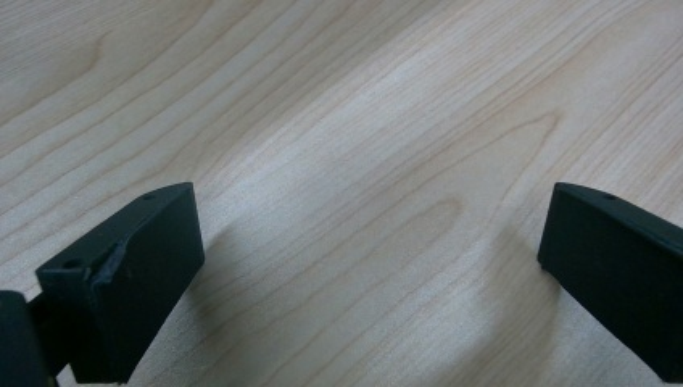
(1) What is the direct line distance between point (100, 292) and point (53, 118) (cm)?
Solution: 13.5 centimetres
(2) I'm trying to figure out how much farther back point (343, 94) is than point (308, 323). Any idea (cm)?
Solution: 3.4 centimetres
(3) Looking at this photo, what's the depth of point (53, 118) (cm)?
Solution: 15.1 centimetres
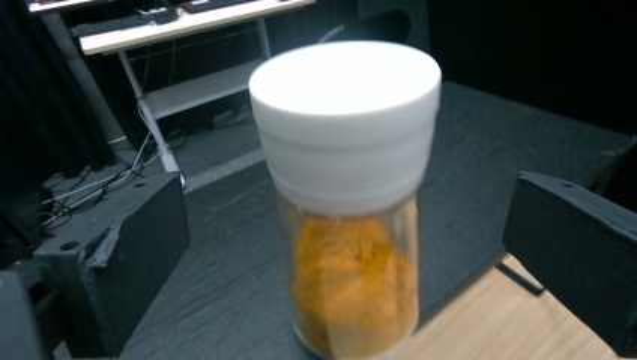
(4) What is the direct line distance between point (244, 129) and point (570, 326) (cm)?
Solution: 184.0 centimetres
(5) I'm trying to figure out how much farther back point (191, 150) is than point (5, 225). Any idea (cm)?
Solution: 78.4 centimetres
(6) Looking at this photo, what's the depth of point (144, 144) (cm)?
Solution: 189.4 centimetres
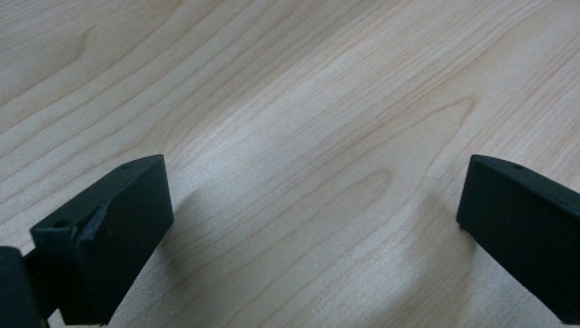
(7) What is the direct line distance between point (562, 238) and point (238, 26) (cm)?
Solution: 16.7 centimetres
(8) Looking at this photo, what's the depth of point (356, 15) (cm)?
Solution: 16.9 centimetres
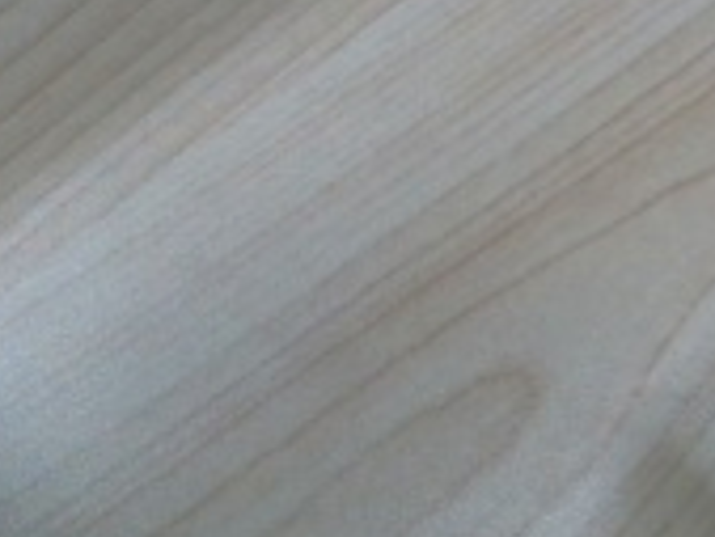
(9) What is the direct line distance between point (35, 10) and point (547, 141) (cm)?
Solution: 8.9 centimetres
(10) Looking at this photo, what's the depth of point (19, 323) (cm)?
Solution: 13.2 centimetres
